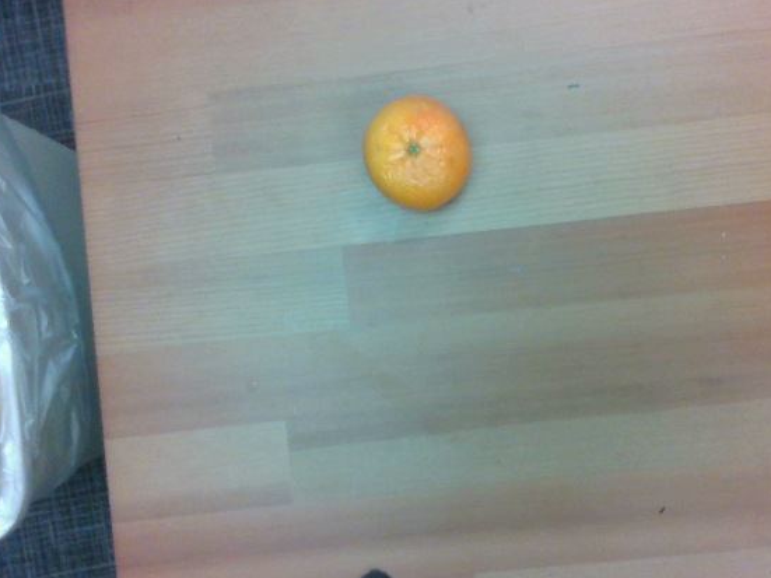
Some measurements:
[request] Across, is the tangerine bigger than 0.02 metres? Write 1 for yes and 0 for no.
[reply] 1
